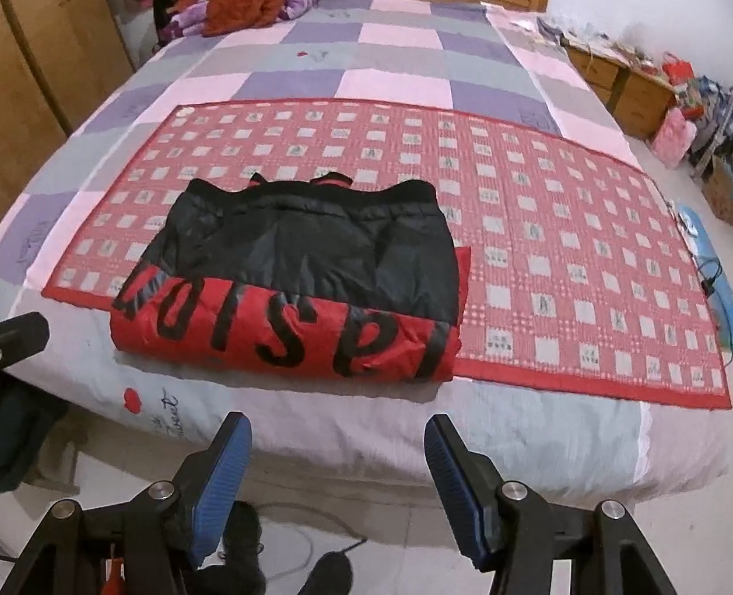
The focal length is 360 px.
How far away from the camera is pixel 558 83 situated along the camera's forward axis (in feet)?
3.492

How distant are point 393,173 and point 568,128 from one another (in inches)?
25.78

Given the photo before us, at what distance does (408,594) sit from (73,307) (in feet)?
3.301

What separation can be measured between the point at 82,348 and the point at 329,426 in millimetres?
432

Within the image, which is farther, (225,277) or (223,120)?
(223,120)

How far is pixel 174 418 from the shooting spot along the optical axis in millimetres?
431

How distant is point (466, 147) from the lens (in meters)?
0.747

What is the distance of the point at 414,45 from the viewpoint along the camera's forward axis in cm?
111.7

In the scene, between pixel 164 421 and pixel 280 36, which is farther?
pixel 280 36

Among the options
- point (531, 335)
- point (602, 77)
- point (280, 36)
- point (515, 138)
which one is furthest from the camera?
point (602, 77)

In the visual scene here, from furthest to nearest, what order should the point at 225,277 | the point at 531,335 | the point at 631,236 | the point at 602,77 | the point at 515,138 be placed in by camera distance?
the point at 602,77, the point at 515,138, the point at 631,236, the point at 531,335, the point at 225,277

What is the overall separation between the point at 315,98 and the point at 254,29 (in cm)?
89.2

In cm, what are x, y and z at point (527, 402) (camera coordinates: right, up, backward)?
(23.4, -14.6, -46.5)

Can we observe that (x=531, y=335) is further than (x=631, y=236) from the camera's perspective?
No

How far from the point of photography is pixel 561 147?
805 mm

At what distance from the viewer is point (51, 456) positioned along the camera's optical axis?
68.5cm

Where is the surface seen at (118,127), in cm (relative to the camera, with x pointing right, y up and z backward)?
(-79.7, 58.5, -87.7)

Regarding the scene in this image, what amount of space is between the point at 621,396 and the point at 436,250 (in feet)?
1.298

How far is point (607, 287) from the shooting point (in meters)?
0.579

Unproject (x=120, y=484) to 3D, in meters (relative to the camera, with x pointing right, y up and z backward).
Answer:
(-0.725, -0.544, -0.772)

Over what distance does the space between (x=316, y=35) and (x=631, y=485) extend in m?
1.702

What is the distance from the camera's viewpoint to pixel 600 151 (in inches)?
32.46

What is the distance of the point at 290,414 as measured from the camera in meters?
0.445
